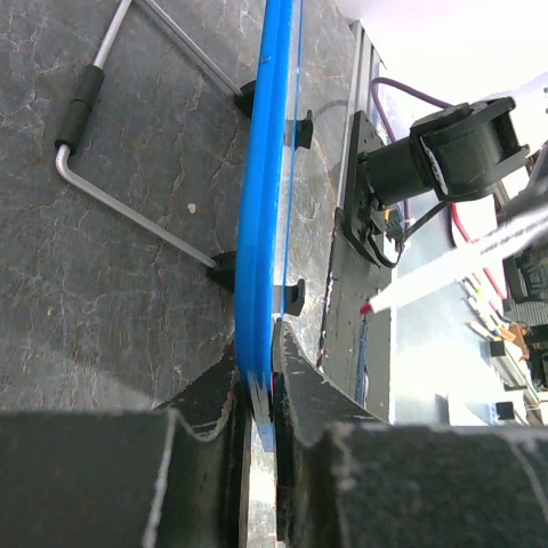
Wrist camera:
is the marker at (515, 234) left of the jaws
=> No.
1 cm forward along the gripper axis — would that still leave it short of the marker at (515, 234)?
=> Yes.
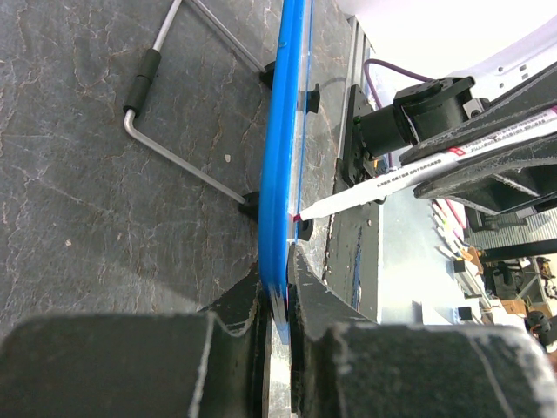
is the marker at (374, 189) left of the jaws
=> No.
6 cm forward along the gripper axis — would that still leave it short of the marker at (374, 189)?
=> No.
